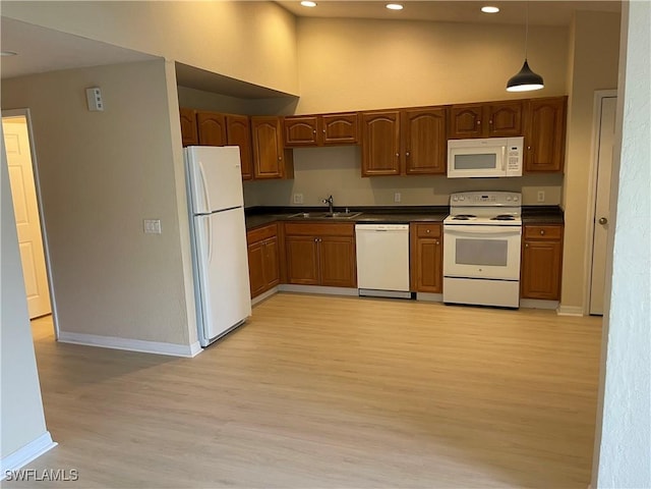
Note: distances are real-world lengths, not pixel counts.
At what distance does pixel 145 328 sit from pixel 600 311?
4173 mm

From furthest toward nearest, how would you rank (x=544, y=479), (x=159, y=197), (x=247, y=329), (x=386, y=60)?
1. (x=386, y=60)
2. (x=247, y=329)
3. (x=159, y=197)
4. (x=544, y=479)

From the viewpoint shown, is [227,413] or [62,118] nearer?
[227,413]

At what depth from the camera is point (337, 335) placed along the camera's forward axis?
14.0 ft

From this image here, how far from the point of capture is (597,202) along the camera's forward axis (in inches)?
173

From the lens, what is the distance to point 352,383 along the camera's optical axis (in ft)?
10.9

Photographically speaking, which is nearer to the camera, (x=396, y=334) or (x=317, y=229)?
(x=396, y=334)

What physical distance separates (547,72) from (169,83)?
374cm

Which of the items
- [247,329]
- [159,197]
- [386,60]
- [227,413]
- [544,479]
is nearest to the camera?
[544,479]

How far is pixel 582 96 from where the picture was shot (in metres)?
4.32

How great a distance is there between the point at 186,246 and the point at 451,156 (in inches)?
115

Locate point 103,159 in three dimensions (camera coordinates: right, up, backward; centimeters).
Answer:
(-179, 68, -382)

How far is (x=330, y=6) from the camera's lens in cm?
494

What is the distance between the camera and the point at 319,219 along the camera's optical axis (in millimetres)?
5461

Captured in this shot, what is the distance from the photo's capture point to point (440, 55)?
5230 mm

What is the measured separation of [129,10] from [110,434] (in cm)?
269

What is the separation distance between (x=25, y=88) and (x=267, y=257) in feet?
9.07

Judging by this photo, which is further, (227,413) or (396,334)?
(396,334)

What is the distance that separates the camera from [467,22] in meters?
5.05

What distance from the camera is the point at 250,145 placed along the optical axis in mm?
5457

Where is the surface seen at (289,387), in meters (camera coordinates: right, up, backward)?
(-0.25, -1.00, -3.32)

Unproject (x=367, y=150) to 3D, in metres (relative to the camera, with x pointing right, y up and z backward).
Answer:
(0.48, 1.07, -5.41)

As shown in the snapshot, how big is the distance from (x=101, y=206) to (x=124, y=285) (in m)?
0.69
